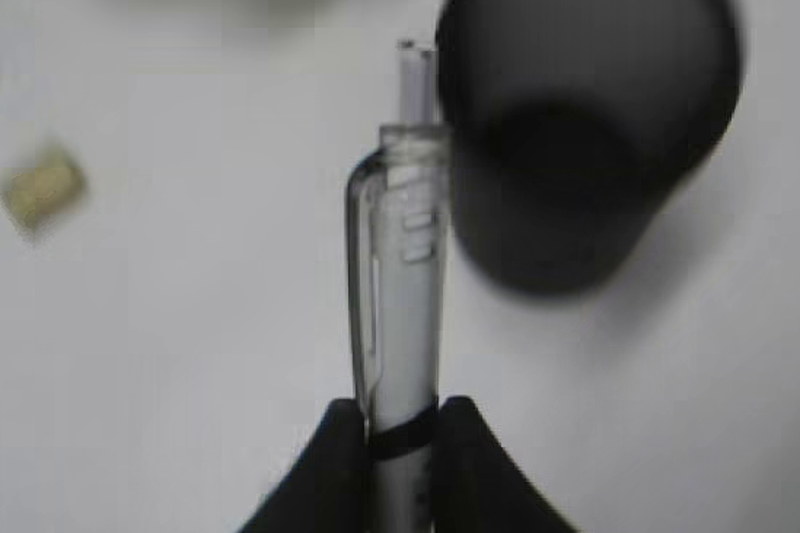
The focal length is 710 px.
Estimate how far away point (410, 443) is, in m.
0.113
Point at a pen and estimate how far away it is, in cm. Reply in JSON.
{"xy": [397, 192], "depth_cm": 9.9}
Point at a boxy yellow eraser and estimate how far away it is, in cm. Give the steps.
Position in the image: (40, 191)
Edges: (10, 212), (74, 164)
Size in the image = sqrt((74 - 10)^2 + (212 - 164)^2) = 80 px
Actual size ≈ 3.2 cm
Distance from the camera = focal length * actual size / size in the image = 710 * 3.2 / 80 = 28.4 cm
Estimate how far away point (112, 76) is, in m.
0.285
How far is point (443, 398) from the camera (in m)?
0.263
